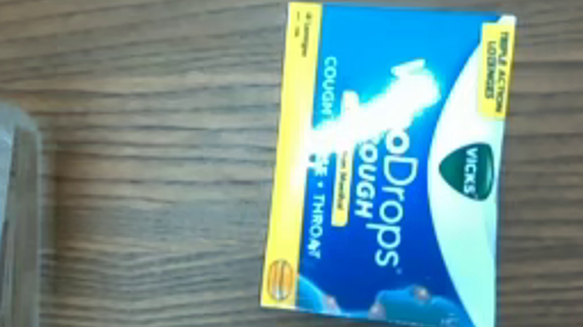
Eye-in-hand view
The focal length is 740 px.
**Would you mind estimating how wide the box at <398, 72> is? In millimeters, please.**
about 77 mm

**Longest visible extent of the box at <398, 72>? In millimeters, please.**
about 111 mm

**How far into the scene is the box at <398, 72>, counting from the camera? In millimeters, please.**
about 266 mm

